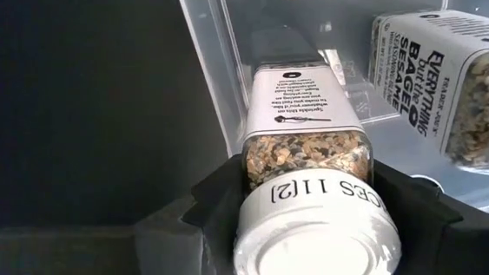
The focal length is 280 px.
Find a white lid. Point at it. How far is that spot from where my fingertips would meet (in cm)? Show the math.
Where the fingertips would meet: at (304, 168), depth ≈ 10.9 cm
White lid: at (318, 228), depth ≈ 6.5 cm
Ahead = object depth − fingertip depth = 6.5 − 10.9 = -4.4 cm
Right of the fingertips ≈ -0.1 cm
Down from the fingertips ≈ 0.6 cm
Distance = √(ahead² + right² + down²) = √((-4.4)² + (-0.1)² + 0.6²) = 4.4 cm
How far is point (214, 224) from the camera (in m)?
0.07
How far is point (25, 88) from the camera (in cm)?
15.6
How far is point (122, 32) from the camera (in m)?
0.15
